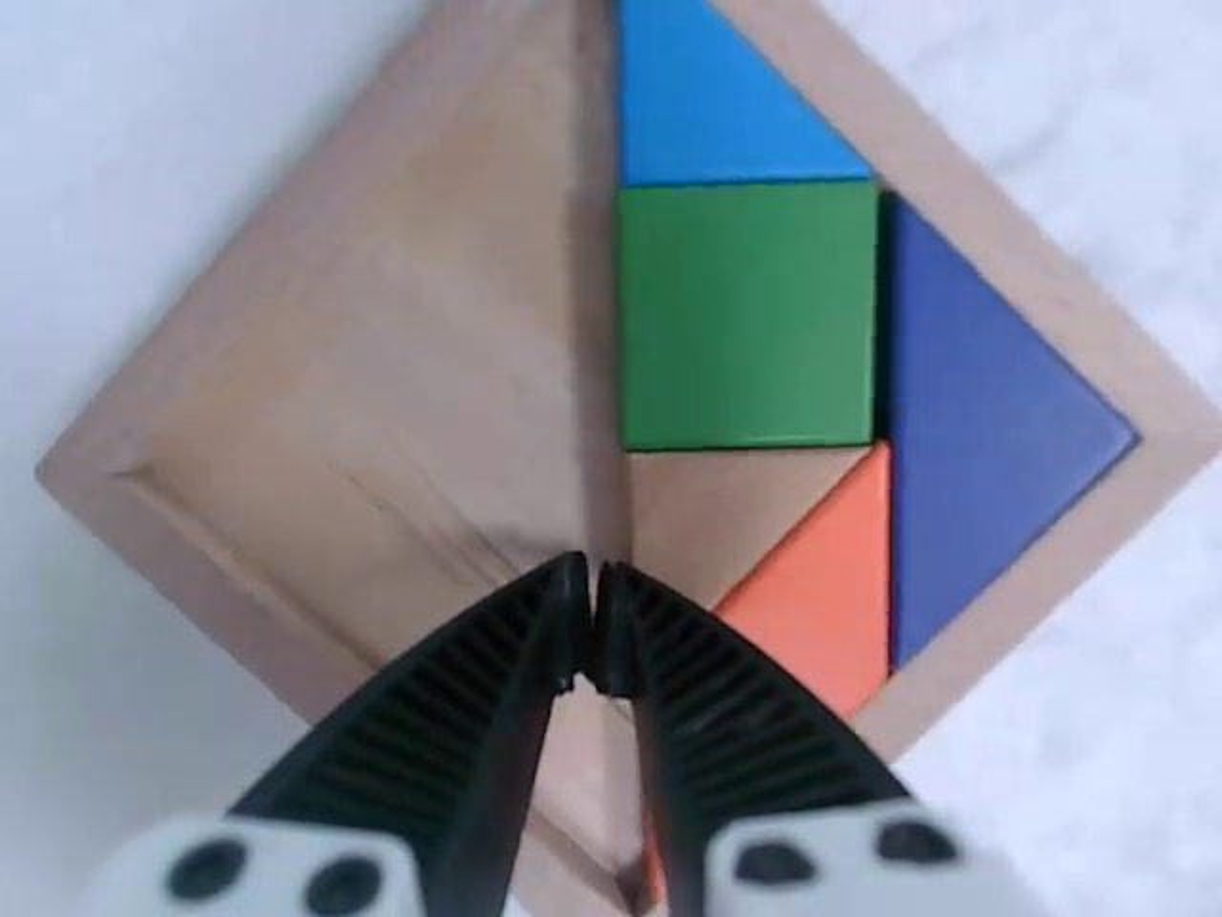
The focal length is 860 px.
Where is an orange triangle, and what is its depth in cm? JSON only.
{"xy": [808, 606], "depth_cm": 12.1}
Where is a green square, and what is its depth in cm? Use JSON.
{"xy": [745, 277], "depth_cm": 11.3}
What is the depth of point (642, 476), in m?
0.12
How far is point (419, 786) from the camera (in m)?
0.09
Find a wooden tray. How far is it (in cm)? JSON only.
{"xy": [363, 428], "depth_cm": 12.3}
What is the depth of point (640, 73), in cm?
11.1
